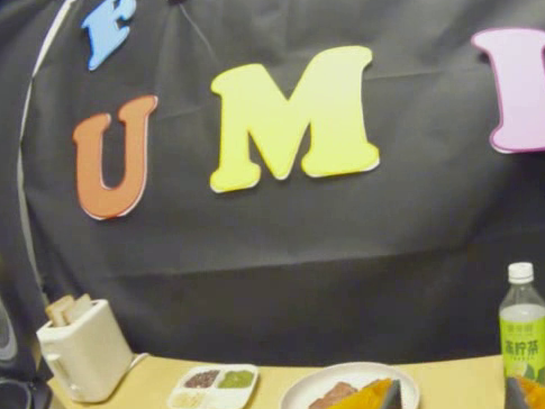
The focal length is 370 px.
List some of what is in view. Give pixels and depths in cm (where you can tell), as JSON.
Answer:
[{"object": "green-labelled bottle", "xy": [523, 325], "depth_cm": 31.4}, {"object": "small divided dish", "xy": [214, 389], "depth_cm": 56.3}, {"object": "open rice cooker", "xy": [0, 358]}]

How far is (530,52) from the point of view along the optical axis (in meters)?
0.519

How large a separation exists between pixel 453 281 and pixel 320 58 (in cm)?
59.0

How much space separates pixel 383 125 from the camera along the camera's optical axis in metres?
0.651

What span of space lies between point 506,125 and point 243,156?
0.531 m

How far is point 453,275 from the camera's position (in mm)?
590

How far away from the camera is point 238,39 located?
30.93 inches

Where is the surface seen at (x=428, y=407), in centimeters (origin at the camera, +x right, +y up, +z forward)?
(18.7, -32.2, 38.9)

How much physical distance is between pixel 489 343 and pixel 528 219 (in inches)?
11.84

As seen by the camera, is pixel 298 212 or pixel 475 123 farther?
pixel 298 212

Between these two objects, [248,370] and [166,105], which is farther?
[166,105]

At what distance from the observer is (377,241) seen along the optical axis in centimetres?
64.5

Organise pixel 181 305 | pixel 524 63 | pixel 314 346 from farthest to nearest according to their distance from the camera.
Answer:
pixel 181 305
pixel 314 346
pixel 524 63

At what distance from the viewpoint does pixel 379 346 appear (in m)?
0.648

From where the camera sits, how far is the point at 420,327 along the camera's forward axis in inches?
24.22

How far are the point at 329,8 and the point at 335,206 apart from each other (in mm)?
515

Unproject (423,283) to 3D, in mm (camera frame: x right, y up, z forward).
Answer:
(278, -171, 613)

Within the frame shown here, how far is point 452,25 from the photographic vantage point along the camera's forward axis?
603 mm
